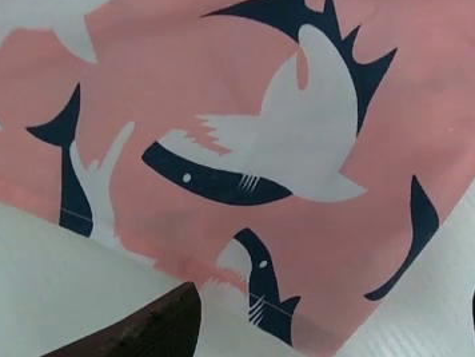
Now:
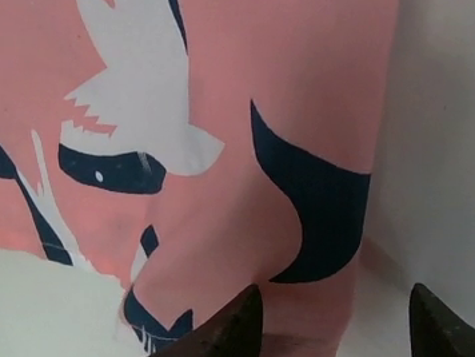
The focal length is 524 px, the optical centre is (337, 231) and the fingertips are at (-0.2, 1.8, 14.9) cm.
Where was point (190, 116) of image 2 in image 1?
[340, 168]
